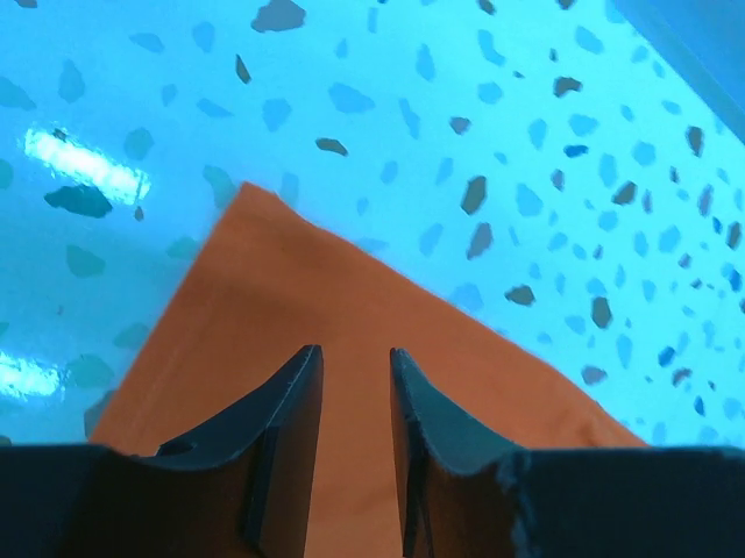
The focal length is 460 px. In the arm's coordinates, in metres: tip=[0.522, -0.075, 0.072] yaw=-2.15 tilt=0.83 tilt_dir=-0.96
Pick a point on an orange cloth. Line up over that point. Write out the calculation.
Orange cloth: pixel (275, 285)
Going straight down, the gripper lands at: (311, 328)
Error right in the picture ≈ -0.016 m
Error up in the picture ≈ 0.019 m
Picture right, in the arm's axes = (cos(yaw), sin(yaw)) = (cos(-2.15), sin(-2.15)) = (-0.547, -0.837)
Picture up, in the arm's axes = (-sin(yaw), cos(yaw)) = (0.837, -0.547)
Move = error right * picture right + error up * picture up = -0.016 * (-0.547, -0.837) + 0.019 * (0.837, -0.547) = (0.025, 0.003) m
Target = tip + move = (0.522, -0.075) + (0.025, 0.003) = (0.547, -0.072) m
Length of the move = sqrt(0.025^2 + 0.003^2) = 0.025 m
Lined up to begin with (within 0.02 m)? 0.025 >= 0.02, so no
